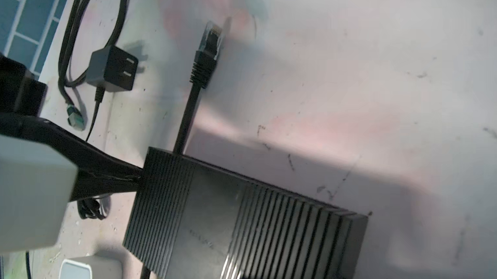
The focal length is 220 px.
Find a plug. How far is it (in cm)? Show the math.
Location: (110, 73)
Edge pixels: (89, 62), (135, 75)
Size in pixels = sqrt((135 - 89)^2 + (75 - 62)^2) = 48 px
Actual size: about 5.0 cm
Depth = focal length * actual size / size in pixels = 220 * 5.0 / 48 = 22.9 cm
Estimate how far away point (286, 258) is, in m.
0.087
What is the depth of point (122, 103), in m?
0.243
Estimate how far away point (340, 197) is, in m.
0.106
